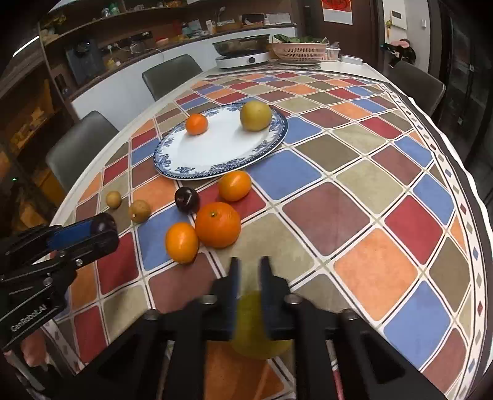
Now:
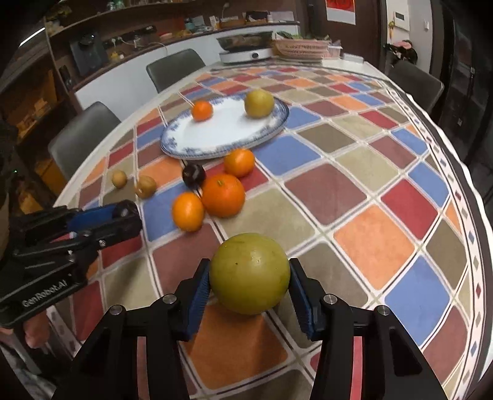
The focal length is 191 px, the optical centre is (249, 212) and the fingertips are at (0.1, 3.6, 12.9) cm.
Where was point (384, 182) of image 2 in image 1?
[388, 201]
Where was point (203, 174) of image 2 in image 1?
[197, 198]
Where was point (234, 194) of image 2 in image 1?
[228, 224]
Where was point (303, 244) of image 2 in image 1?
[302, 276]
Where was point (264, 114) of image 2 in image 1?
[261, 128]
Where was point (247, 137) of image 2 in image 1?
[244, 154]
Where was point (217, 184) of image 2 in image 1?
[210, 215]
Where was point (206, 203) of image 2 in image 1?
[200, 233]
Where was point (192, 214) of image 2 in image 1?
[185, 246]
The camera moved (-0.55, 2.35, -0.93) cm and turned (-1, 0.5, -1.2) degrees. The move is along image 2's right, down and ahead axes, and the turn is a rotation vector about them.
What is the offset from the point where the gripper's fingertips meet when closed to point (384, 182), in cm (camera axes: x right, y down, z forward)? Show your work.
Same point in image 1: (388, 201)
Lens distortion: too large to triangulate
Estimated depth ≈ 18.0 cm
Right of the camera ≈ 15.7 cm
Down from the camera ≈ -3.5 cm
Offset = (right, down, depth) - fingertips = (15.7, -3.5, 18.0) - (0.1, 3.6, 12.9) = (15.6, -7.1, 5.1) cm
If I closed now, would that point be between the fingertips? no
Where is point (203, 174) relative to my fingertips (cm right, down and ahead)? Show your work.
Same point in image 1: (197, 198)
Lens distortion: too large to triangulate
Estimated depth ≈ 19.9 cm
Right of the camera ≈ -5.0 cm
Down from the camera ≈ -4.1 cm
Offset = (right, down, depth) - fingertips = (-5.0, -4.1, 19.9) - (0.1, 3.6, 12.9) = (-5.1, -7.7, 7.0) cm
If I closed now, would that point be between the fingertips? no
